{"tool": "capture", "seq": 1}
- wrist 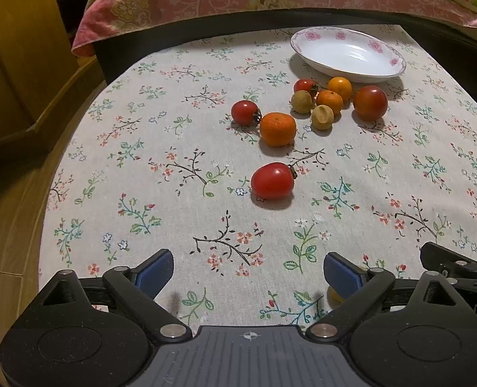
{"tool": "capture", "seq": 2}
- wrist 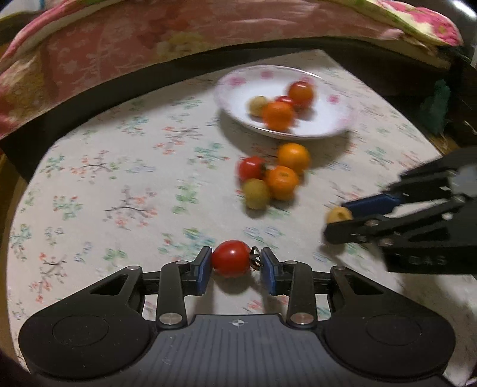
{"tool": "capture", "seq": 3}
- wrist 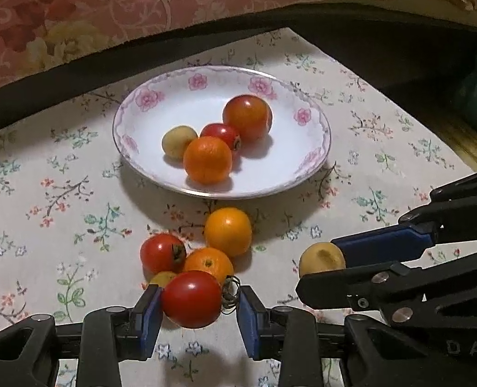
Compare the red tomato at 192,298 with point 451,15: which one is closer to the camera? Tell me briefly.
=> Should be the red tomato at 192,298.
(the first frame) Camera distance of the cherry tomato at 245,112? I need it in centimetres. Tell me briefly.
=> I'd say 25.6 cm.
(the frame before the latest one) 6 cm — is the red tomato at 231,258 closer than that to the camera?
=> No
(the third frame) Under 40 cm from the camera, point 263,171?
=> Yes
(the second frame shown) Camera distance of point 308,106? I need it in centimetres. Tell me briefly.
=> Around 26.4 cm.
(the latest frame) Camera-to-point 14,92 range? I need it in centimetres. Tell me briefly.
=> It's about 28.2 cm away.
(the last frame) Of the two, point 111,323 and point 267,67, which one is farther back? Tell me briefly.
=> I'd go with point 267,67.
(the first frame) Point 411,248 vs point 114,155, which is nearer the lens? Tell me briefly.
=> Pretty sure it's point 411,248.
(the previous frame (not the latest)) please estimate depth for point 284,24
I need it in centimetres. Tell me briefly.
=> I'd say 29.8 cm.
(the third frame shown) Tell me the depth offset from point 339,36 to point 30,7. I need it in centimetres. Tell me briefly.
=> -26.2 cm, approximately.
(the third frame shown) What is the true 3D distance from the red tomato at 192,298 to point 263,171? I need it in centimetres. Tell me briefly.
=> The distance is about 16.1 cm.
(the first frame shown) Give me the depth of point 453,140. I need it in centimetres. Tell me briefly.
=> Roughly 24.0 cm.
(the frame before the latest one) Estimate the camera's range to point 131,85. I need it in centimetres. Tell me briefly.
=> The depth is 28.2 cm.
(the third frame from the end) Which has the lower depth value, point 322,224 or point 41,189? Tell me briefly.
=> point 322,224
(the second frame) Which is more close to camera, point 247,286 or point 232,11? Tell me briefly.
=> Point 247,286 is the nearer one.
